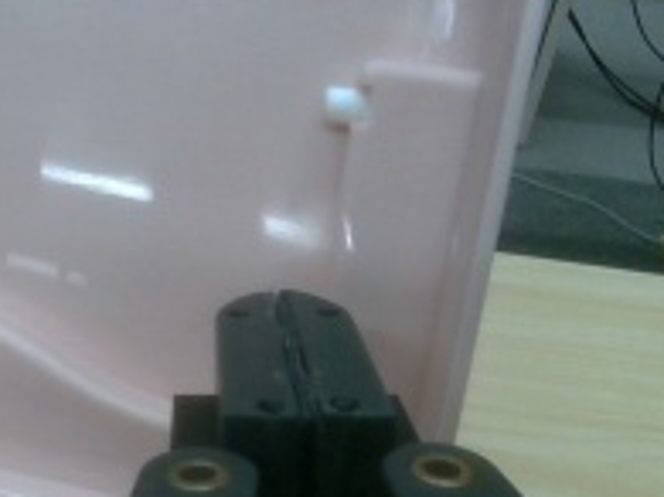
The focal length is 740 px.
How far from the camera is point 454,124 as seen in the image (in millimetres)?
116

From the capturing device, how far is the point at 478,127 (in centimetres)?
11.4

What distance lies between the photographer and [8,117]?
0.147m

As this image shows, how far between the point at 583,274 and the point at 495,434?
11.2cm

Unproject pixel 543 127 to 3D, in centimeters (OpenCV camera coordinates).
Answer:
(43.2, -25.0, 166.4)

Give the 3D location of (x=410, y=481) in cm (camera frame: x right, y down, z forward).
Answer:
(0.7, 2.2, 7.0)

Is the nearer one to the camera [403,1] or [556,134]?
[403,1]

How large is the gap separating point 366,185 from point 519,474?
203 mm

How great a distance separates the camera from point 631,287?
0.373m

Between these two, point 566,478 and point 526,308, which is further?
point 526,308

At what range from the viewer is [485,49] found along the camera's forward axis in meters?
0.113

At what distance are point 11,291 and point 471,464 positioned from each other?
11.7cm

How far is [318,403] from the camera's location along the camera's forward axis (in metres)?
0.081

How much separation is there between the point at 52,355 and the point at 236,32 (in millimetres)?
77

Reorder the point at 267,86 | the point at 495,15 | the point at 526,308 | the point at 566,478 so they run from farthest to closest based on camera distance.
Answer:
the point at 526,308
the point at 566,478
the point at 267,86
the point at 495,15

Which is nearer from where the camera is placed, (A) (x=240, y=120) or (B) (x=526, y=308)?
(A) (x=240, y=120)

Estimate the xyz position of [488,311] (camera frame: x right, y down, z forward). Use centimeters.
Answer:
(7.0, 2.9, 35.4)

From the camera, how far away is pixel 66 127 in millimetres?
147

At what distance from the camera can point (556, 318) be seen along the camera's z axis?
13.98 inches

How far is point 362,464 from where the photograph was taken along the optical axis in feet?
0.258

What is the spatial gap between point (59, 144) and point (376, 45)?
0.067 meters

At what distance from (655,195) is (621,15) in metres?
0.689

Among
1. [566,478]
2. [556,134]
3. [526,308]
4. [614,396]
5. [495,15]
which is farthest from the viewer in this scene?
[556,134]
